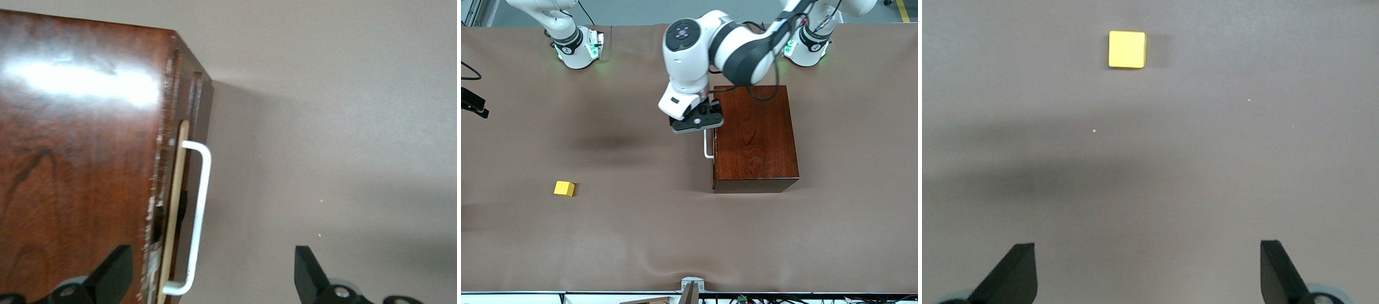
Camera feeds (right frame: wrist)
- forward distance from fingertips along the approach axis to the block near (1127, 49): 0.378 m
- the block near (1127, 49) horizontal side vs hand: left
